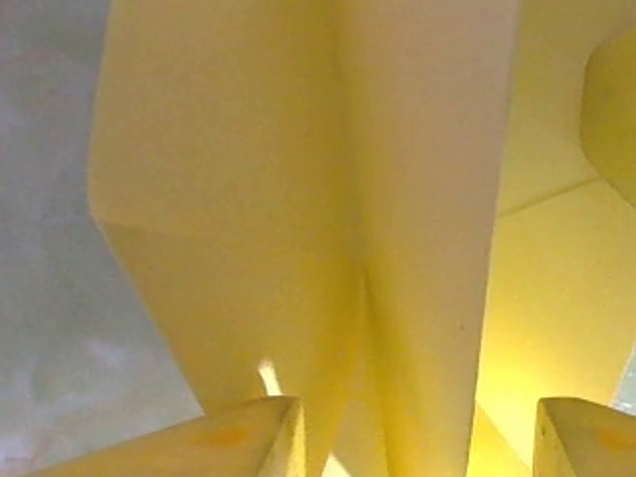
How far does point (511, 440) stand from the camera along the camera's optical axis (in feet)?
0.399

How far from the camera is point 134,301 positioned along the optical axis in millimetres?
131

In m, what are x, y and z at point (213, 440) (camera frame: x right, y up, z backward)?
(-0.010, -0.020, -0.083)

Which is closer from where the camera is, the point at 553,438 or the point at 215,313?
the point at 553,438

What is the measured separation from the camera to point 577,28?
0.357 feet

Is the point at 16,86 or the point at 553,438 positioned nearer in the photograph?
the point at 553,438

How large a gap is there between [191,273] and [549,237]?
0.052 metres

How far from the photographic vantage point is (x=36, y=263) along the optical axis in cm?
13.0

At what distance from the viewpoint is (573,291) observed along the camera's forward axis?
0.119 metres

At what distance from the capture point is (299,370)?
0.106 m

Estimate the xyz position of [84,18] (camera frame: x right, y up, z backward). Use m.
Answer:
(-0.035, 0.033, -0.118)

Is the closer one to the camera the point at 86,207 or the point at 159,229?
the point at 159,229

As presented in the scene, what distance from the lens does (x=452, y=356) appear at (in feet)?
0.303

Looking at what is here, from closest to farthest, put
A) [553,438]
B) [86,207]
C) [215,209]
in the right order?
1. [553,438]
2. [215,209]
3. [86,207]

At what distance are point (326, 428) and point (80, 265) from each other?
0.160ft

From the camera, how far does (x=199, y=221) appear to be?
0.341ft

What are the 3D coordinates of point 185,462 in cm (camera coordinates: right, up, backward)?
(-1.2, -2.1, -7.9)

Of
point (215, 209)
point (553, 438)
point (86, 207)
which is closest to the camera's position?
point (553, 438)

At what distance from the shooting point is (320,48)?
99mm

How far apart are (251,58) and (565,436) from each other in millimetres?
58

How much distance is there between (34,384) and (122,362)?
15 mm

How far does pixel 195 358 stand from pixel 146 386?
31mm
